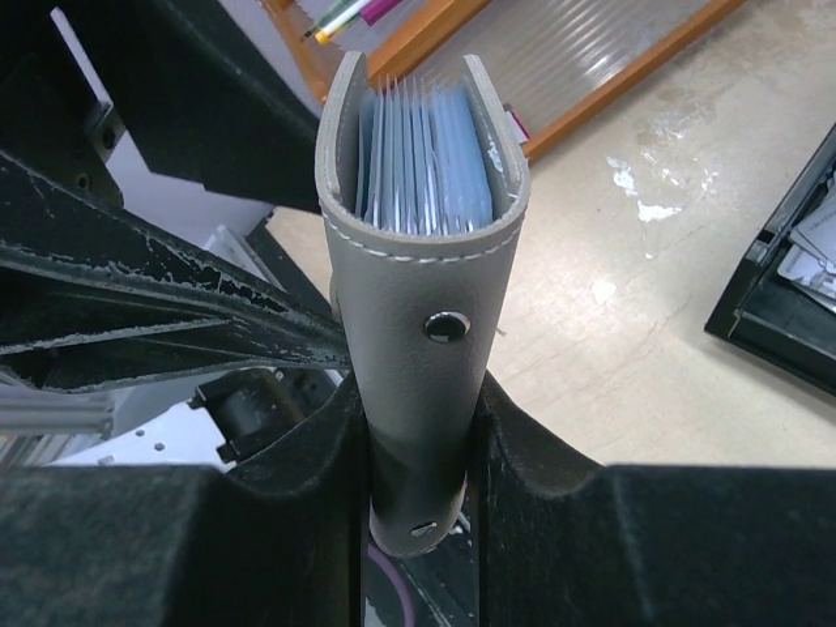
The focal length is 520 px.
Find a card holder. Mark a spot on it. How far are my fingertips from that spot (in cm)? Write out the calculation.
Where the fingertips would meet: pixel (422, 374), depth: about 15.0 cm
Card holder: pixel (419, 294), depth: about 7.1 cm
Forward = object depth - fingertip depth = 7.1 - 15.0 = -7.9 cm
Right of the fingertips: about 0.0 cm
Down from the fingertips: about -1.9 cm
Straight-line distance = sqrt(forward^2 + right^2 + down^2) = sqrt((-7.9)^2 + 0.0^2 + (-1.9)^2) = 8.1 cm
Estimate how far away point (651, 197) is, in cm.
39.6
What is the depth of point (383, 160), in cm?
9.1
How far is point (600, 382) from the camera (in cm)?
39.1
